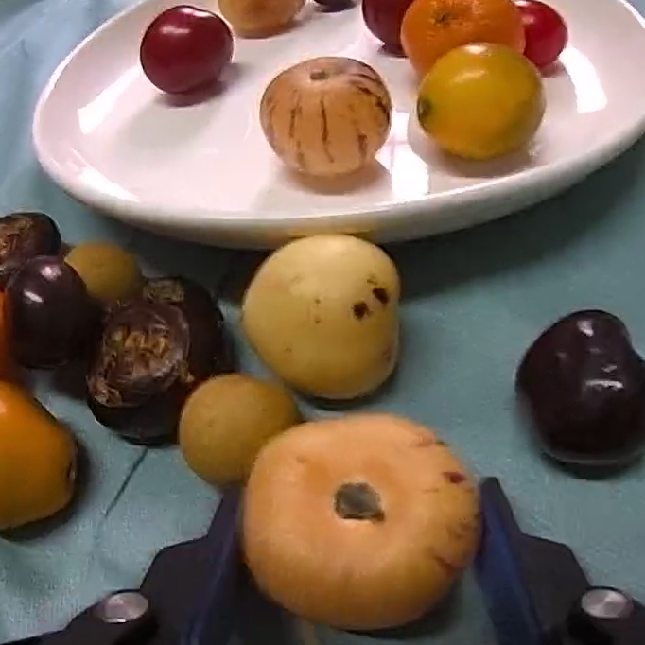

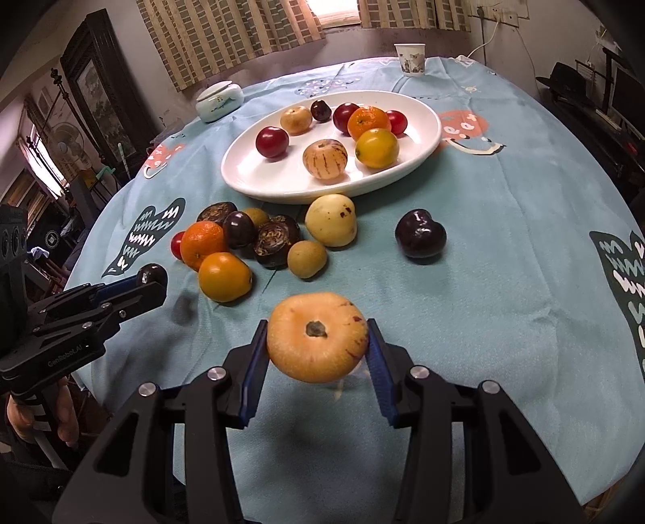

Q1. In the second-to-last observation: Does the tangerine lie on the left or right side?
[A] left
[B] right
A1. B

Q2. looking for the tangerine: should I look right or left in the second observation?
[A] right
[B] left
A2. B

